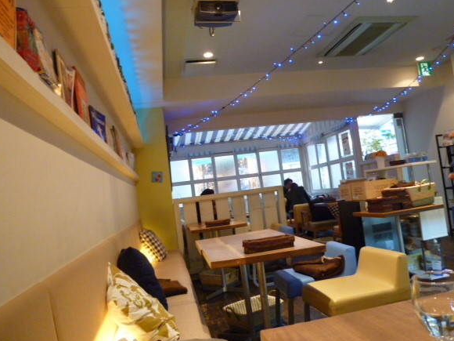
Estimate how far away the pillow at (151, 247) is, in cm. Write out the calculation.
Edge pixels: (140, 230), (163, 260)
Actual span ≈ 39.7 cm
Apparent span = sqrt((163 - 140)^2 + (260 - 230)^2) = 38 px
Focal length ≈ 360 px
Distance from the camera = focal length * actual span / apparent span = 360 * 39.7 / 38 = 376.1 cm
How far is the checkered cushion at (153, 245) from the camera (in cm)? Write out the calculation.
Edge pixels: (140, 231), (163, 260)
Actual span ≈ 39.4 cm
Apparent span = sqrt((163 - 140)^2 + (260 - 231)^2) = 37 px
Distance from the camera = focal length * actual span / apparent span = 360 * 39.4 / 37 = 383.4 cm
